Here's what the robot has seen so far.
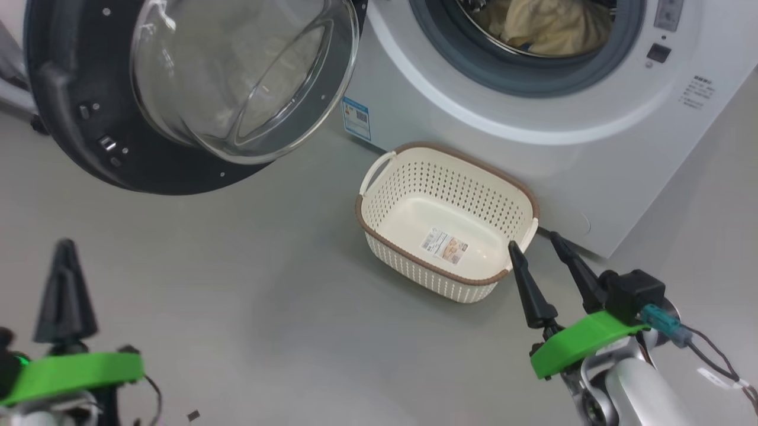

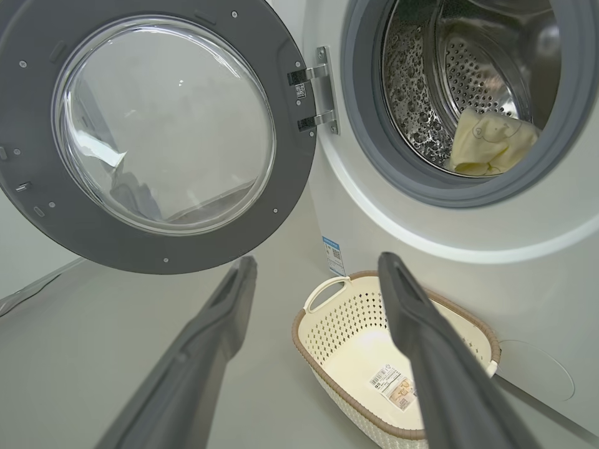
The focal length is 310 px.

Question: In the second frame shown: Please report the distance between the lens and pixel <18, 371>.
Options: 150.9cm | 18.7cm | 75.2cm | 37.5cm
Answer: 75.2cm

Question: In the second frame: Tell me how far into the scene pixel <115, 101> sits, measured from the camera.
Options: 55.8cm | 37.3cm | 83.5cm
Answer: 37.3cm

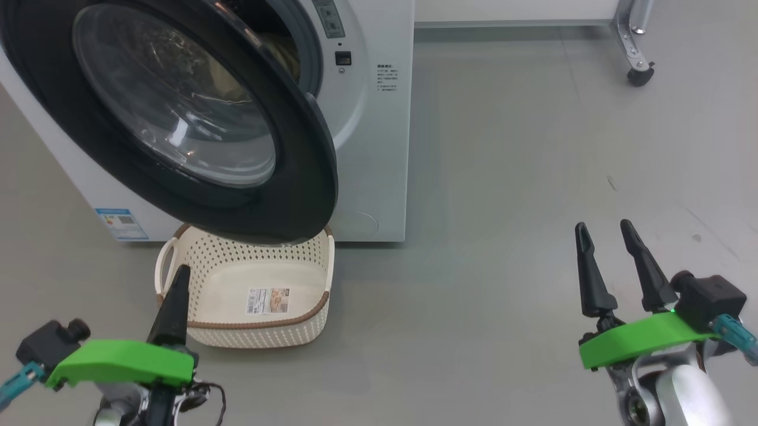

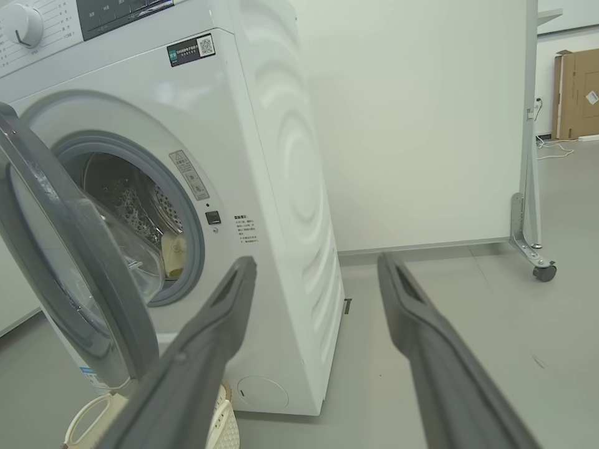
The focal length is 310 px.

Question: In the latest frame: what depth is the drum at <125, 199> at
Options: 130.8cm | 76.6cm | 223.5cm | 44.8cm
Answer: 76.6cm

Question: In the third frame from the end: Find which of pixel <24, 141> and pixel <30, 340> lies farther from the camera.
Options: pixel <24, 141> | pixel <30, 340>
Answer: pixel <30, 340>

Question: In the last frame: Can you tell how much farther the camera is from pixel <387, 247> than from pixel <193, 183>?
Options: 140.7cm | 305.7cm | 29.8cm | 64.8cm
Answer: 64.8cm

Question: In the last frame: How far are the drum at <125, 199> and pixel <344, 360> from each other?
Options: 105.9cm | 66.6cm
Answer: 66.6cm

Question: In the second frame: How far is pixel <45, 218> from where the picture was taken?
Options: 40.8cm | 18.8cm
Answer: 40.8cm

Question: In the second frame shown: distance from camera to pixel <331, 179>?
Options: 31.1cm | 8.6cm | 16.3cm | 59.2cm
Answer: 59.2cm

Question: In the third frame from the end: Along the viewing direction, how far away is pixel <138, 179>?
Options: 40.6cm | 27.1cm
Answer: 40.6cm

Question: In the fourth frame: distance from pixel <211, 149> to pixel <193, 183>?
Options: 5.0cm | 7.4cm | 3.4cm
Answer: 7.4cm

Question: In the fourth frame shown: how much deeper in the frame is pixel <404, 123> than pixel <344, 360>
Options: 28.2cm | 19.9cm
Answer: 19.9cm

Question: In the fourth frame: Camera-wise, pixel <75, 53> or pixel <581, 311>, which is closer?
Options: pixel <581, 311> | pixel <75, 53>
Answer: pixel <75, 53>

